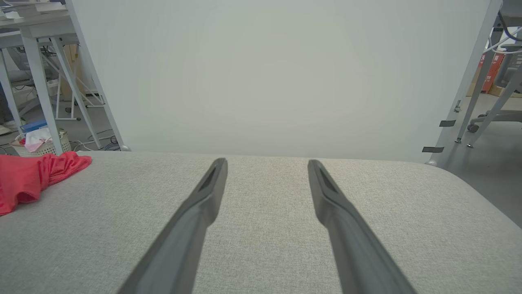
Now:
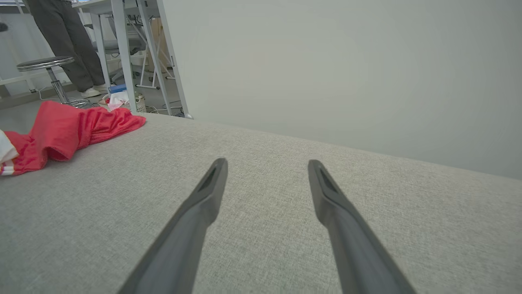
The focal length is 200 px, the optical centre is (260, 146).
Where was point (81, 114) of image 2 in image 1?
[39, 162]
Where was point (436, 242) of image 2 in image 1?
[282, 197]
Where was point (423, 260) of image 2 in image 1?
[273, 205]
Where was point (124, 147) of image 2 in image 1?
[82, 183]
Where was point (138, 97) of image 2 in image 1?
[60, 133]
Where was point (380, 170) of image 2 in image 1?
[265, 167]
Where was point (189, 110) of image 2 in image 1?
[123, 141]
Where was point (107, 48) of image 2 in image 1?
[12, 80]
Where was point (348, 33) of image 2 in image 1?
[246, 77]
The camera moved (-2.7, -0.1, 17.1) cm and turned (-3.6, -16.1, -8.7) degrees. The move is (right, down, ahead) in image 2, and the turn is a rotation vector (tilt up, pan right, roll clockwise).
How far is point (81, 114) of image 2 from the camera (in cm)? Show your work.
Match in image 1: (39, 162)
Lens distortion: too large to triangulate
Depth ~ 32.2 cm
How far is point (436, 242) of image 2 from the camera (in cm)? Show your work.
Match in image 1: (282, 197)
Lens distortion: too large to triangulate
Depth ~ 16.2 cm
